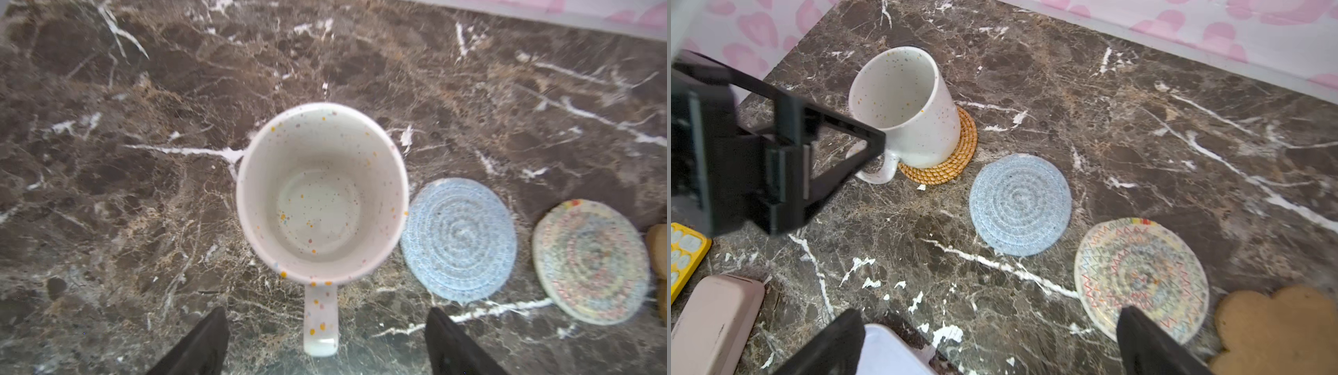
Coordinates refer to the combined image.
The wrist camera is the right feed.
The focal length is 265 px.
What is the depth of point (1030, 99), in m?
0.333
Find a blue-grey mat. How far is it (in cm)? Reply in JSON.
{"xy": [1019, 205], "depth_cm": 27.9}
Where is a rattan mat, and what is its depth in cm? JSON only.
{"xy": [940, 168], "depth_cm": 31.6}
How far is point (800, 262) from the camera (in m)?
0.309
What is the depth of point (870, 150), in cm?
18.6
